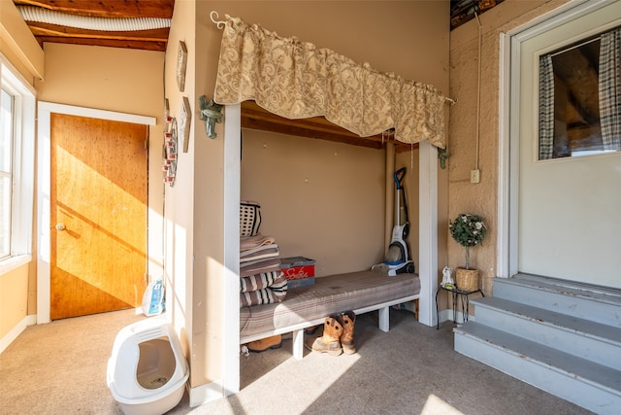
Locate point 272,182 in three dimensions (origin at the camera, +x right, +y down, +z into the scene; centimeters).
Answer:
(-38, -25, 283)

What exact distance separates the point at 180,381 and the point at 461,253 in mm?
2619

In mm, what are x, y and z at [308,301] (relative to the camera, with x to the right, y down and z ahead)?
(-19, 728, 2182)

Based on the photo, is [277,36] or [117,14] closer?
[277,36]

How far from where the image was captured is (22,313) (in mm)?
2623

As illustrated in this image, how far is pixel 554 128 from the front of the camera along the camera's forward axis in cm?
235

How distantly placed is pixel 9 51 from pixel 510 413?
14.7ft

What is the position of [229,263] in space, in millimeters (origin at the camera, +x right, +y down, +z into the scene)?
(-498, 346, 1734)

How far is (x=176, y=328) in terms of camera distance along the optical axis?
7.34 feet

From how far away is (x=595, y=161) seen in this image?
2107mm

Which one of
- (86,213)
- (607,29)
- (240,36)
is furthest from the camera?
(86,213)

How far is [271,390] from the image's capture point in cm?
178

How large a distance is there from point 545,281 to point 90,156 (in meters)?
4.48

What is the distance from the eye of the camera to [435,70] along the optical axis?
288cm

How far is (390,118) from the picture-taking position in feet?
7.77

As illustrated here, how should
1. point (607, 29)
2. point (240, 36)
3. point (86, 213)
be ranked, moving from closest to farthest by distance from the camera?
point (240, 36) < point (607, 29) < point (86, 213)

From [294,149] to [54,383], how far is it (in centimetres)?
258

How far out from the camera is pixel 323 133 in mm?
3098

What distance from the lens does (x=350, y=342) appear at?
2.22 metres

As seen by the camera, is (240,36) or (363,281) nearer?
(240,36)

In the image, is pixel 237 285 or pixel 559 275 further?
pixel 559 275

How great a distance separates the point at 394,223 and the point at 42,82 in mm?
4032

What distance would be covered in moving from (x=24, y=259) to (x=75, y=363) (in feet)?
4.14
